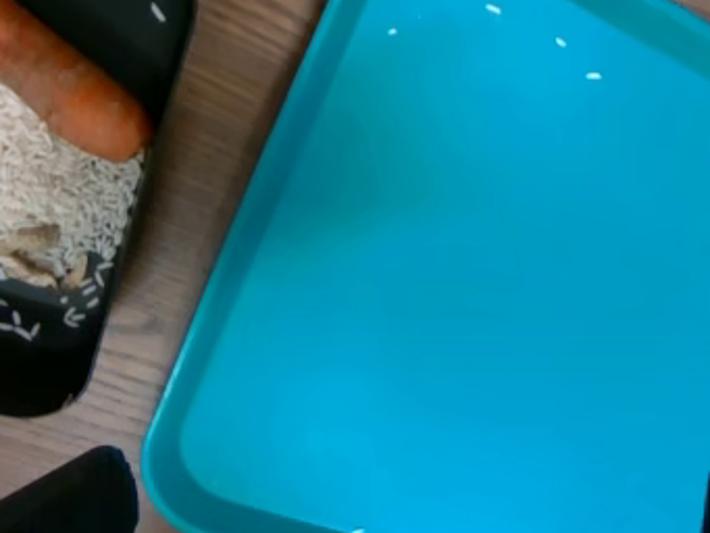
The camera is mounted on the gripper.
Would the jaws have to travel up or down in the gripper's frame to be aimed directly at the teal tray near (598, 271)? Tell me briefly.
Move down.
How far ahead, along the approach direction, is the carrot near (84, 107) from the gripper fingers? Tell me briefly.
15.7 centimetres in the pointing direction.
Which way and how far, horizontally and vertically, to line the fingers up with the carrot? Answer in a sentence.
The offset is 11.5 centimetres to the left and 1.3 centimetres up.
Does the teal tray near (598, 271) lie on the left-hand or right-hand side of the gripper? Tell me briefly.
Hmm, right.
